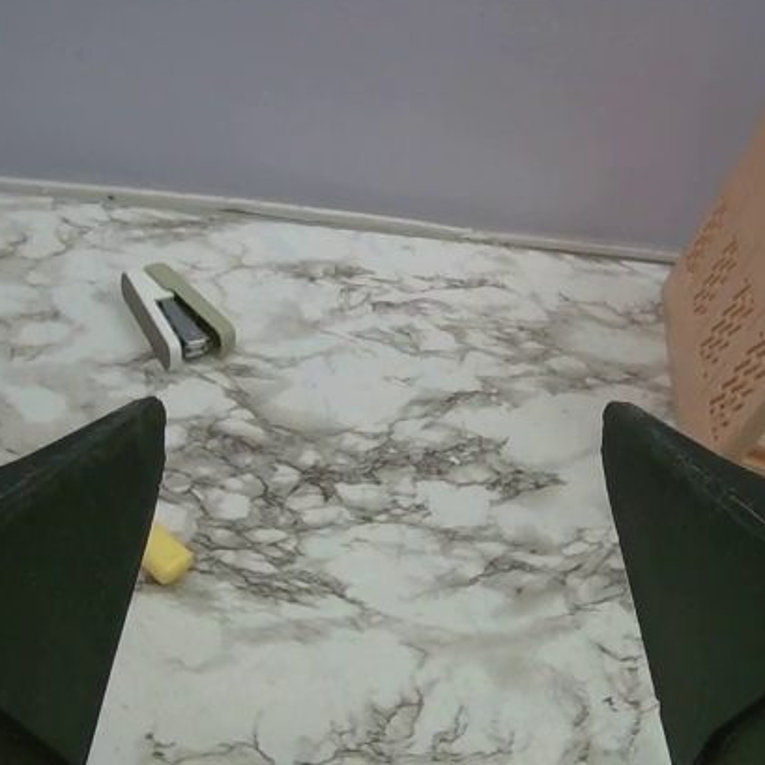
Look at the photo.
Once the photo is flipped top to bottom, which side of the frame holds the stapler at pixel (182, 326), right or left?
left
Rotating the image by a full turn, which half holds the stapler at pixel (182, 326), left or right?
left
